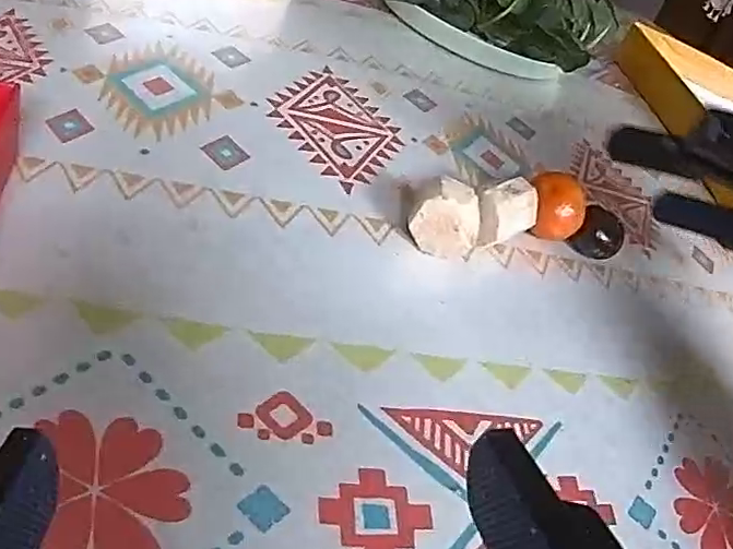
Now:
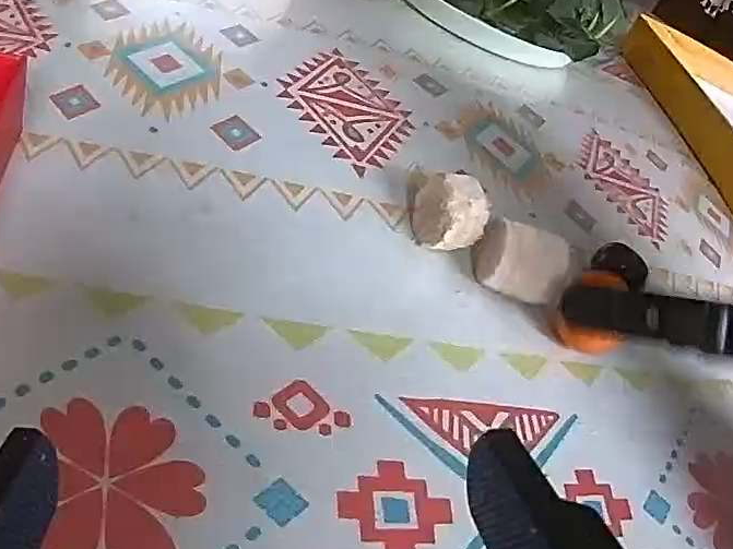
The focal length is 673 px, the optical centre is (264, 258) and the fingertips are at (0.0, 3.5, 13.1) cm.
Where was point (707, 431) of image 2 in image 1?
[694, 437]
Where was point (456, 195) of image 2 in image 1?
[442, 209]
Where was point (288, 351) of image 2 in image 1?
[273, 364]
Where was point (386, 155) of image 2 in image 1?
[373, 171]
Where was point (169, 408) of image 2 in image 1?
[157, 419]
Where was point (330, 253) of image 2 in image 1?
[316, 268]
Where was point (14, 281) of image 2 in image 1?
[10, 299]
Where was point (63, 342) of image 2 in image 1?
[56, 356]
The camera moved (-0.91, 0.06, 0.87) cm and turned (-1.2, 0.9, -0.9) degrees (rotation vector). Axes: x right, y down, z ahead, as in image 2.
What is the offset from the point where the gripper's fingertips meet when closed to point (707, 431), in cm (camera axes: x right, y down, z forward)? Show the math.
In image 1: (694, 437)
Lens distortion: too large to triangulate
Estimated depth ≈ 24.5 cm
Right of the camera ≈ 19.7 cm
Down from the camera ≈ 7.7 cm
Offset = (right, down, depth) - fingertips = (19.7, 7.7, 24.5) - (0.0, 3.5, 13.1) = (19.7, 4.2, 11.4) cm
Is that point where the fingertips would close? no
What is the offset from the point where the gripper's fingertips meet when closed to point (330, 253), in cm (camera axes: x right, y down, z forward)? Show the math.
In image 1: (316, 268)
Lens distortion: small
Without the rotation = (316, 268) rotated by (1.2, -0.9, 0.9) degrees = (305, 255)
Parallax in x = 305 - 330 = -25 px
Pixels from centre = 305 - 264 = 41 px
Depth = (focal length · move right - pixels from centre · move ahead) / parallax = (673 · (-0.91) - 41 · 0.87) / (-25) = (-612.43 - 35.67) / (-25) = -648.1 / (-25) = 25.9 cm
Right of the camera = (x - centre x) · depth / focal length = (330 - 264) · 25.9 / 673 = 2.5 cm
Down from the camera = (y - centre y) · depth / focal length = (253 - 258) · 25.9 / 673 = -0.2 cm
Offset = (right, down, depth) - fingertips = (2.5, -0.2, 25.9) - (0.0, 3.5, 13.1) = (2.5, -3.7, 12.8) cm
Is that point where the fingertips would close? no
